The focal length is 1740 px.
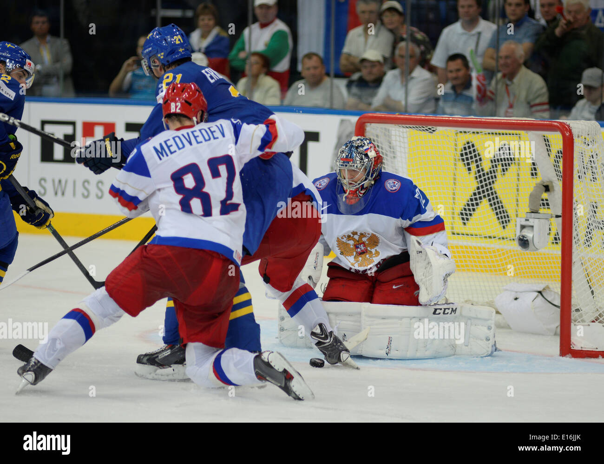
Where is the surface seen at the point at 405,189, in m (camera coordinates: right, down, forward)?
(0.44, -0.18, 7.44)

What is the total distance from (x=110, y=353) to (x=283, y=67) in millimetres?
6542

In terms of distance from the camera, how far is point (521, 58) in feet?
40.1

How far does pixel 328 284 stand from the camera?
796 cm

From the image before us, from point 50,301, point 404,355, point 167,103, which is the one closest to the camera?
point 167,103

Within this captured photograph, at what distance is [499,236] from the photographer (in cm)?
1039

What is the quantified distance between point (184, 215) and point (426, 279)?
6.21 feet

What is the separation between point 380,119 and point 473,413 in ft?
10.7

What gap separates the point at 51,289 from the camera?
1028cm

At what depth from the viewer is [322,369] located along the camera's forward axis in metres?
6.94

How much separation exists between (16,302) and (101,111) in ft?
14.9

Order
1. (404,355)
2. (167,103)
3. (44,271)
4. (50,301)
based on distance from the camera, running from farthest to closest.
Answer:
(44,271) → (50,301) → (404,355) → (167,103)

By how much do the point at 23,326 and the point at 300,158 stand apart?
4.96 metres

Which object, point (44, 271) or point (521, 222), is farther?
point (44, 271)

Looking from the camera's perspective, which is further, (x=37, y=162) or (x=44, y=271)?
(x=37, y=162)

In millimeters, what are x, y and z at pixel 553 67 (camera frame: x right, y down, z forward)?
(1742, -1139, 12055)

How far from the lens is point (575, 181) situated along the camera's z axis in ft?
25.9

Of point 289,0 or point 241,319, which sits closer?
point 241,319

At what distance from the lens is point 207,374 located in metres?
5.75

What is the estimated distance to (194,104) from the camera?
5711 mm

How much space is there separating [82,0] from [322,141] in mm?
2920

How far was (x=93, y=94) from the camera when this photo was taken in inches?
564

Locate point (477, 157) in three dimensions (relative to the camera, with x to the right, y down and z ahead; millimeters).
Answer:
(1062, -449, 10508)
